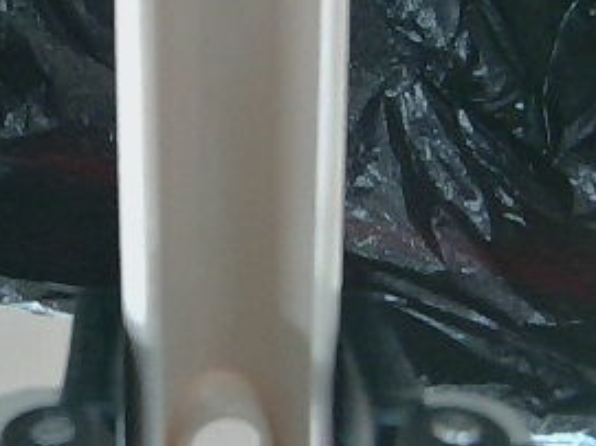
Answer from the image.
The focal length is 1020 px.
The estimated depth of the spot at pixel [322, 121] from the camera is 13.6cm.
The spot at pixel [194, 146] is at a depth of 13.4cm.
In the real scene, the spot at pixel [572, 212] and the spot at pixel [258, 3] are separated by 23.2cm, point to point.
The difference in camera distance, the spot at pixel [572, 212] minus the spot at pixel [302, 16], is 21.1cm.
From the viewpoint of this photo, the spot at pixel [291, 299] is 14.0cm away.
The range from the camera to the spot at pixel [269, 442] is 14.3cm.
